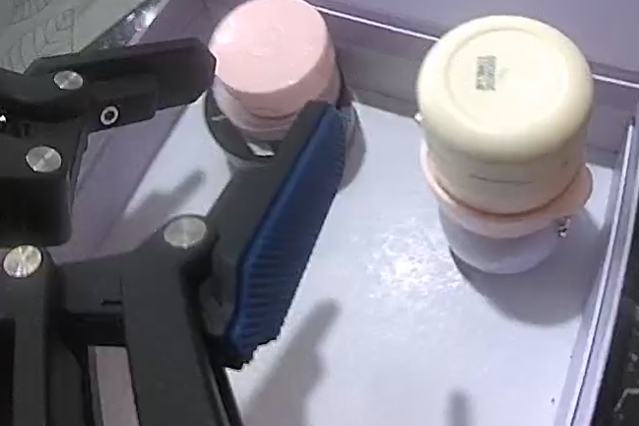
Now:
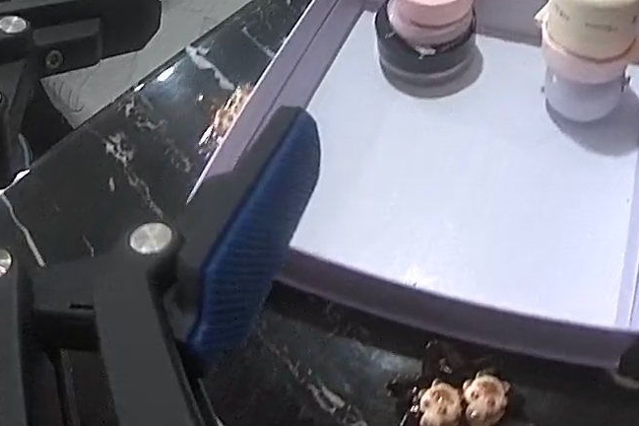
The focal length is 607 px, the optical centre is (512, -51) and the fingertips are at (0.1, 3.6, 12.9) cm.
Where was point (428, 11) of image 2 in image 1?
[254, 99]
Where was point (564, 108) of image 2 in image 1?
[466, 254]
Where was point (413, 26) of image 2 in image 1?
[242, 113]
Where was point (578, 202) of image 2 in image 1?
[476, 395]
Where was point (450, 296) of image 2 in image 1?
out of view
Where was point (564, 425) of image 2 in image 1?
out of view
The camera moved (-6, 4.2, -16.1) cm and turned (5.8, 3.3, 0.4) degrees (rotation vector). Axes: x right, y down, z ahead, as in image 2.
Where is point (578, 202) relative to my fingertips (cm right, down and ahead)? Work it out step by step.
In image 1: (476, 395)
Lens distortion: too large to triangulate
Depth: about 32.4 cm
Right of the camera: about 3.8 cm
Down from the camera: about 14.4 cm
From the fingertips = (right, down, depth) - fingertips = (3.8, 14.4, 32.4) - (0.1, 3.6, 12.9) = (3.7, 10.8, 19.5) cm
Would the fingertips close on that exact spot? no
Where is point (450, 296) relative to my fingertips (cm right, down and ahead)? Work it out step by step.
In image 1: out of view, so can't triangulate
Depth: about 22.5 cm
Right of the camera: about -2.6 cm
Down from the camera: about 14.6 cm
From the fingertips = (right, down, depth) - fingertips = (-2.6, 14.6, 22.5) - (0.1, 3.6, 12.9) = (-2.7, 11.0, 9.6) cm
Would the fingertips close on that exact spot? no
